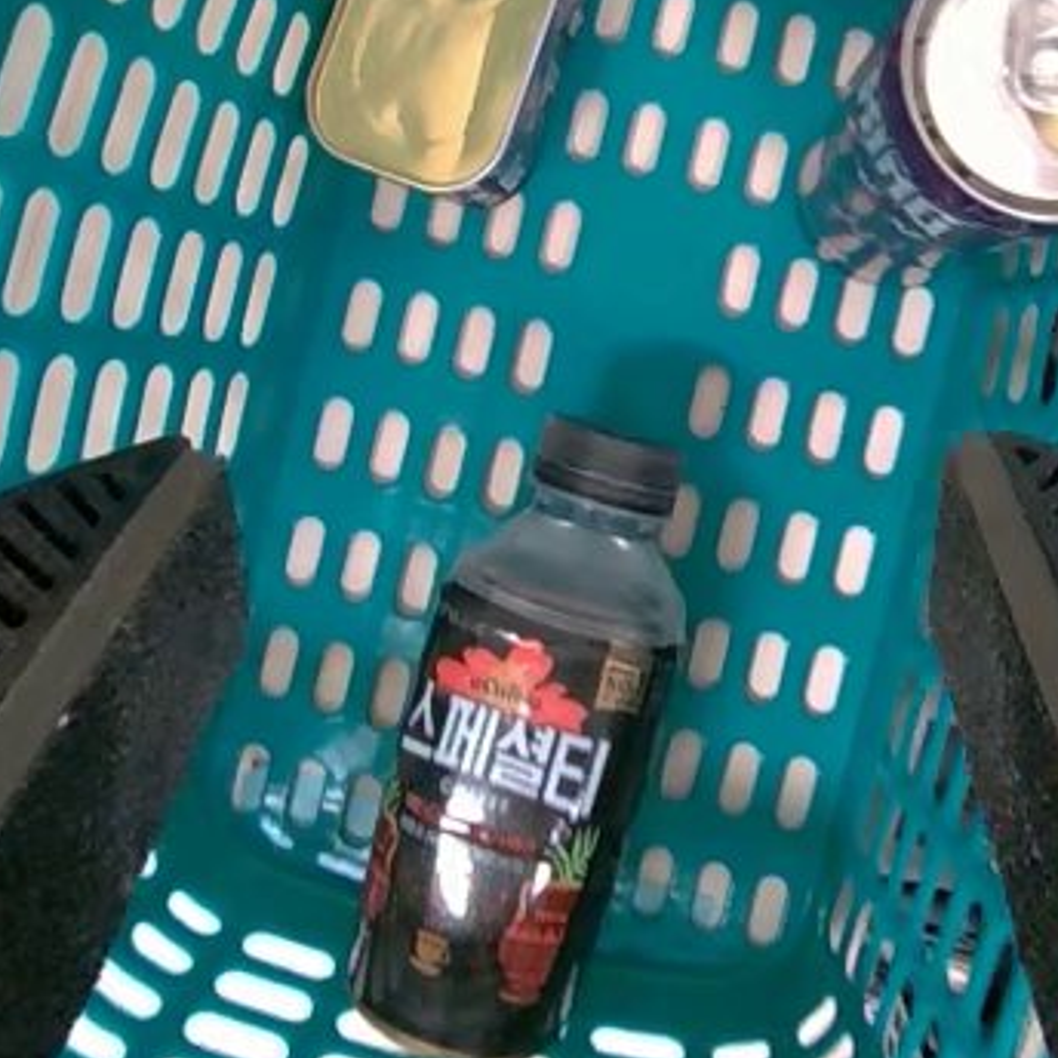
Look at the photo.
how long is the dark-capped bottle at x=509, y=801 6 inches
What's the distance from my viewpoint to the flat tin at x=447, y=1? 13 inches
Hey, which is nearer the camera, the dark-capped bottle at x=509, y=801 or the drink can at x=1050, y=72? the drink can
